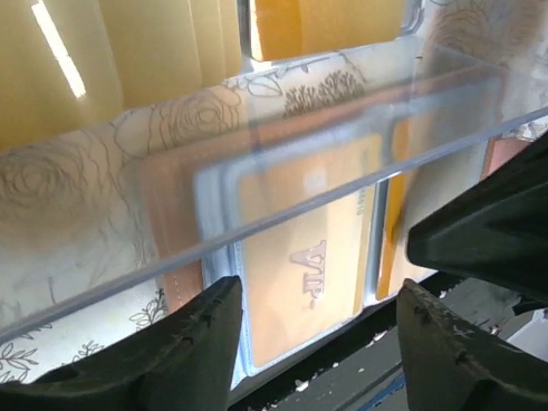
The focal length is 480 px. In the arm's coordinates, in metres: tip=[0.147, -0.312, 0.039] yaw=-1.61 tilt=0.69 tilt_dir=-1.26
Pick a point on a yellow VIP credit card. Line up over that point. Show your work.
Yellow VIP credit card: pixel (306, 256)
Spot straight below the gripper: (271, 247)
Gap right in the image ≈ 0.013 m
Gap up in the image ≈ -0.010 m
Image right, in the arm's axes = (cos(yaw), sin(yaw)) = (cos(-1.61), sin(-1.61)) = (-0.039, -0.999)
Image up, in the arm's axes = (-sin(yaw), cos(yaw)) = (0.999, -0.039)
Move = gap right · image right + gap up · image up = 0.013 · (-0.039, -0.999) + (-0.010) · (0.999, -0.039) = (-0.010, -0.013) m
Goal = tip + move = (0.147, -0.312) + (-0.010, -0.013) = (0.137, -0.325) m
Length of the move = √((-0.010)² + (-0.013)²) = 0.016 m
Already lined up (within 0.02 m)? 0.016 < 0.02, so yes
